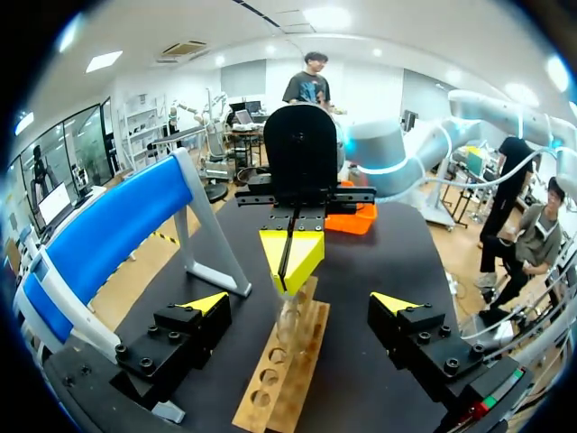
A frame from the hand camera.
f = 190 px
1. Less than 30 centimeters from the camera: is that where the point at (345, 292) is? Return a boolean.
false
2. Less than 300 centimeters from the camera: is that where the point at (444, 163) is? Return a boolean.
true
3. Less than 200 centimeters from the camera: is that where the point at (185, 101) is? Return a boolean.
false
